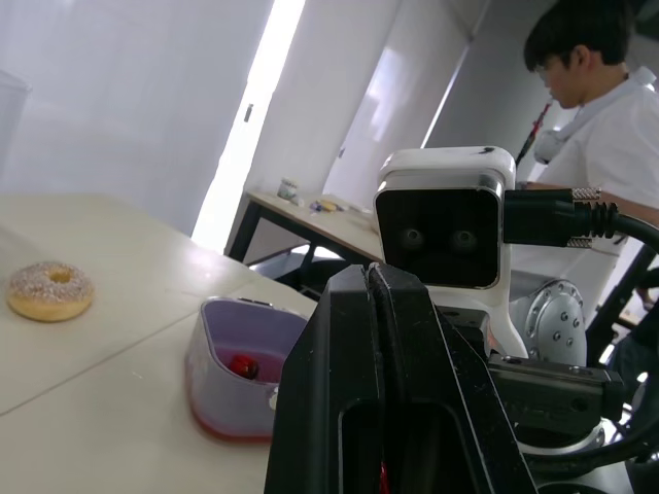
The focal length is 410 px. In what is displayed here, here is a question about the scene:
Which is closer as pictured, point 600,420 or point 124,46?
point 600,420

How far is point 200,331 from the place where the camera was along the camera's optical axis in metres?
0.376

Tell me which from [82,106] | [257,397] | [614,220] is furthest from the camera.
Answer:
[82,106]

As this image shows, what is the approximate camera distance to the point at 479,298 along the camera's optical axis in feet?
0.492

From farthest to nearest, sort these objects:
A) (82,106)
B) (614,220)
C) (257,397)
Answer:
(82,106)
(257,397)
(614,220)

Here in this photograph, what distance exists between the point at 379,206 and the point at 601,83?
103.4cm

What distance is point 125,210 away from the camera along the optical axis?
2.562 ft

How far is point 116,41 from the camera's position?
2.777 feet

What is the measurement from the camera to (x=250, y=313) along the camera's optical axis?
1.570ft

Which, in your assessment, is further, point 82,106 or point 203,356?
point 82,106

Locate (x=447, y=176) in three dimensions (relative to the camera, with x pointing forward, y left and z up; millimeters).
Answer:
(130, -37, 22)

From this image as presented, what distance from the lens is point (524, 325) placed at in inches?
8.56

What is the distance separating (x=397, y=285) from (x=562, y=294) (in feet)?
0.635

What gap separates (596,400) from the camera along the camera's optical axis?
12.9 cm

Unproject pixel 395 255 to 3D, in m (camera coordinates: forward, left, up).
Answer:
(0.151, -0.024, -0.003)

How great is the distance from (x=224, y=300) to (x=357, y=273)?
15.57 inches

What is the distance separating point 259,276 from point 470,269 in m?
0.667

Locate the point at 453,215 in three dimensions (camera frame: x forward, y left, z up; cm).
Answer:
(13.4, -4.0, 1.0)

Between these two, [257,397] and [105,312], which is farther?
[105,312]

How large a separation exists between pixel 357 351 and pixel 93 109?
1.005m

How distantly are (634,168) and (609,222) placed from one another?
3.028ft

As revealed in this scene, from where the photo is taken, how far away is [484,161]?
0.422ft

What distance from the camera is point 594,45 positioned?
2.927ft
